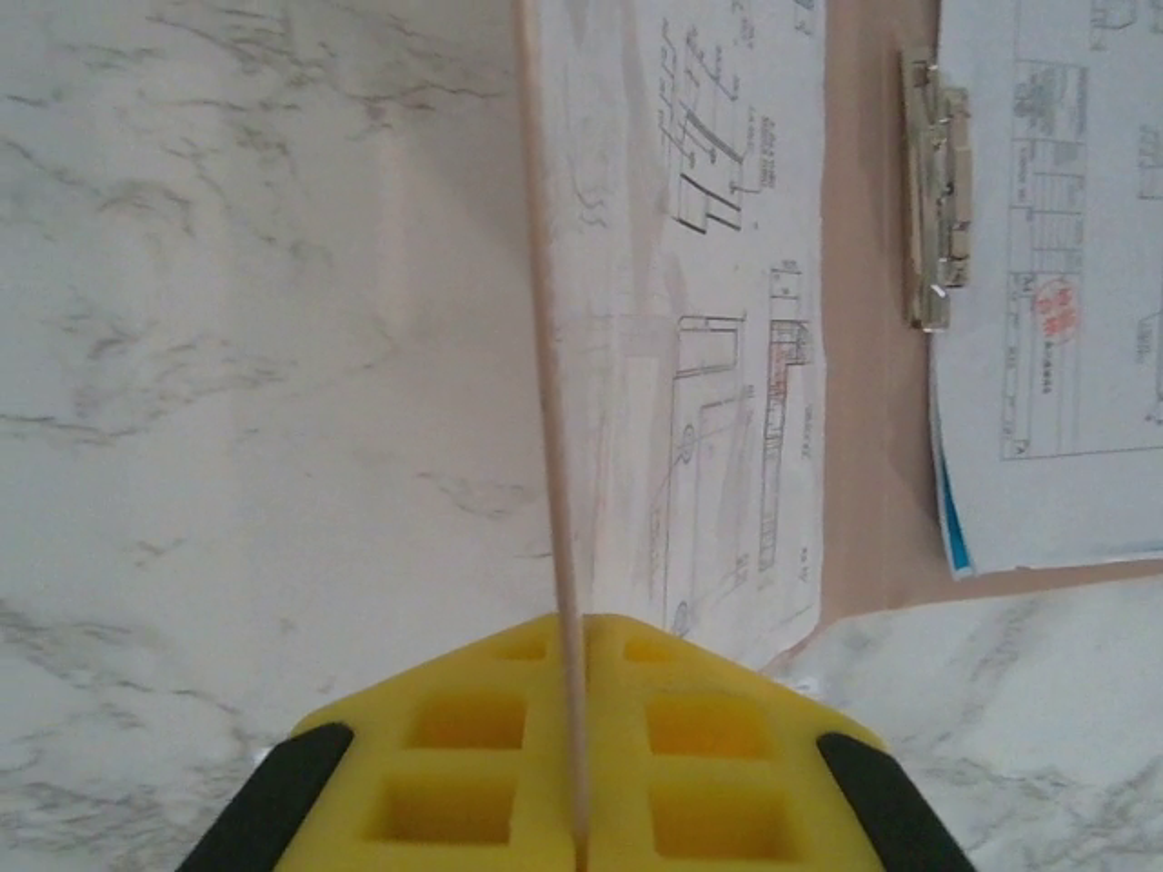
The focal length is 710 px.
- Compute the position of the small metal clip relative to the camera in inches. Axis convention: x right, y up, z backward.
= (5.0, 3.6, -9.8)
